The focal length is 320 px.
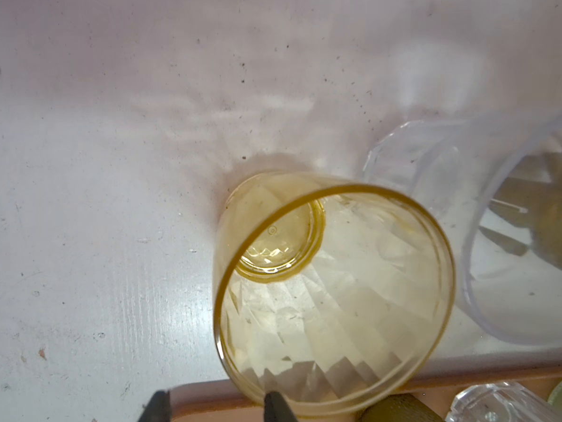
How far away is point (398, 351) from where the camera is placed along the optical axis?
0.131 metres

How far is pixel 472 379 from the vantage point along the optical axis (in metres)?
0.275

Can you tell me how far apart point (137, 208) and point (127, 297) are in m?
0.054

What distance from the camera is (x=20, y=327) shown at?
0.534 ft

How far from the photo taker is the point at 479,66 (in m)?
0.204

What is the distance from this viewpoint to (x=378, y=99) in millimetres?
192

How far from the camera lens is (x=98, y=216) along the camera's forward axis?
0.161m

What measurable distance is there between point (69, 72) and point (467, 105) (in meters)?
0.216

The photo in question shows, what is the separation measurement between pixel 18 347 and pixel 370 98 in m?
0.250

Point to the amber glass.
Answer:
(330, 293)

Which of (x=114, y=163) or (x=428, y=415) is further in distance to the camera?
(x=428, y=415)

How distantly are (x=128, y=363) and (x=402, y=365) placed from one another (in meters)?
0.162

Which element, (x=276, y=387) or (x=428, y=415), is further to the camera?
(x=428, y=415)

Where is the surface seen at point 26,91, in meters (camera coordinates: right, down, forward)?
(-0.124, -0.055, 0.137)

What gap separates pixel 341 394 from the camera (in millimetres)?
127

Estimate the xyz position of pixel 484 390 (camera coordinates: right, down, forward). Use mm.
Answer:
(153, 131, 275)

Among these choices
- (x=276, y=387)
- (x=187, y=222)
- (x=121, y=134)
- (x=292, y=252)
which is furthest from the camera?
(x=292, y=252)

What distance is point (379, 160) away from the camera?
0.655 ft
